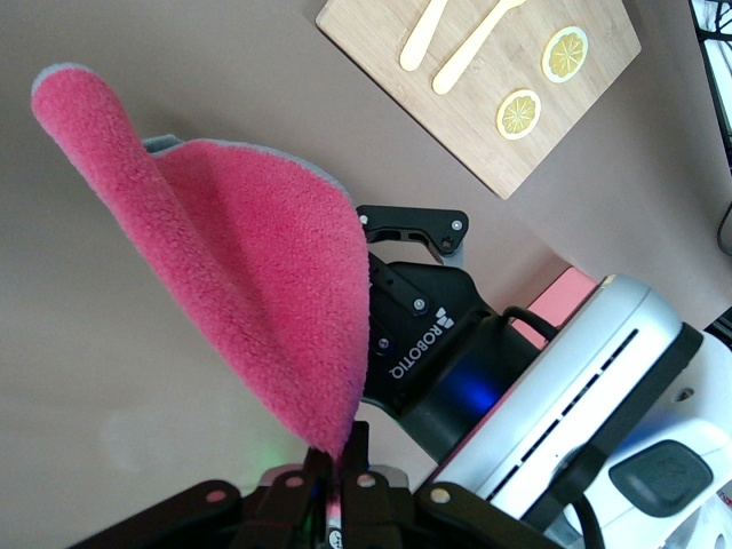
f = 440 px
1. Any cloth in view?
Yes
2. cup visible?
No
